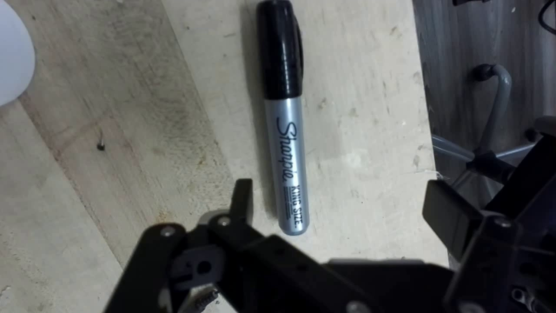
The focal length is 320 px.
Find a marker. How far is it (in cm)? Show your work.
Position in the image: (280, 50)
Edge pixels: (266, 119), (301, 115)
Span in pixels = √((301 - 266)² + (119 - 115)²) = 35 px
Real span ≈ 2.0 cm
Depth = focal length · real span / span in pixels = 320 · 2.0 / 35 = 18.3 cm
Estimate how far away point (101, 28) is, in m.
0.170
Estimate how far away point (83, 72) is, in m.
0.176
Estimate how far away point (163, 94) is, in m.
0.185
